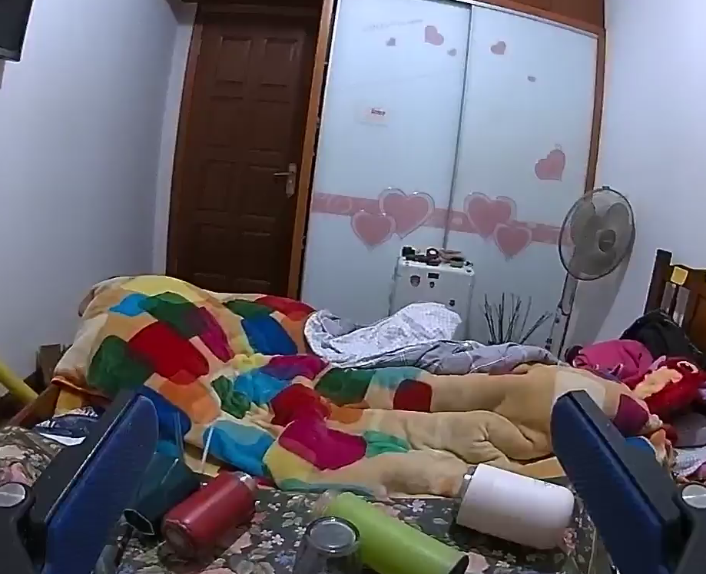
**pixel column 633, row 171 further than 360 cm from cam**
no

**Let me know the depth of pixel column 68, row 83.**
about 156 cm

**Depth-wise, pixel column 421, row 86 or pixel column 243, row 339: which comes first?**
pixel column 243, row 339

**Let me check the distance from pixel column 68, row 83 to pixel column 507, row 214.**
about 217 cm

